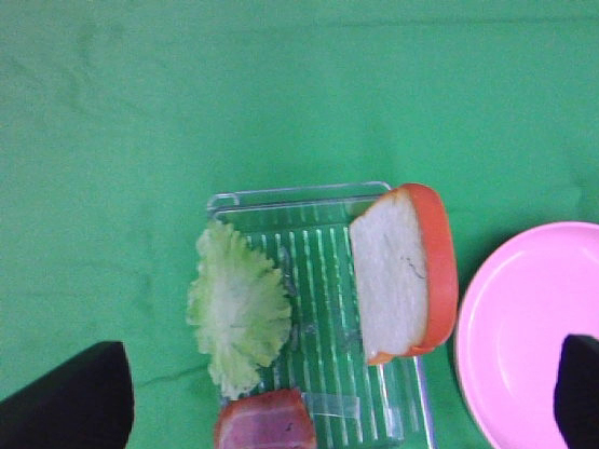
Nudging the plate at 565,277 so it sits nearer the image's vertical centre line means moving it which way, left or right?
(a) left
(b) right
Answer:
a
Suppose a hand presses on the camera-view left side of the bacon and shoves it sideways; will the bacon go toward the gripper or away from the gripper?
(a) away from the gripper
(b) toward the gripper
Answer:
b
